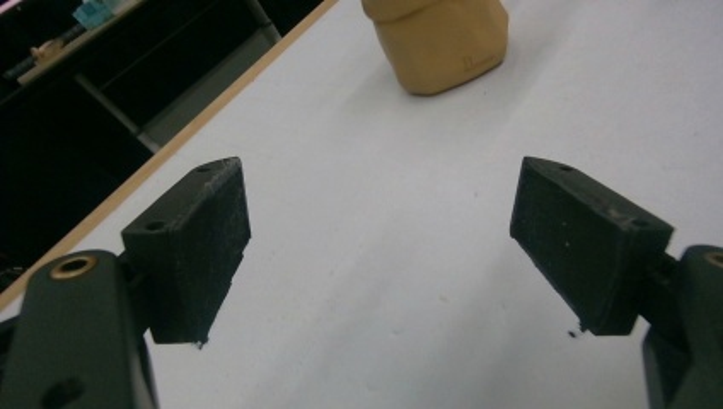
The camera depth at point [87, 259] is 69 mm.
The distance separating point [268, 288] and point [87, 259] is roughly 140 mm.
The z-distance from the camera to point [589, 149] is 174 mm.
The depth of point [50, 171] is 1333 mm.
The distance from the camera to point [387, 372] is 148 mm.
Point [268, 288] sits 205 mm from the camera.
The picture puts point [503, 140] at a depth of 201 mm.
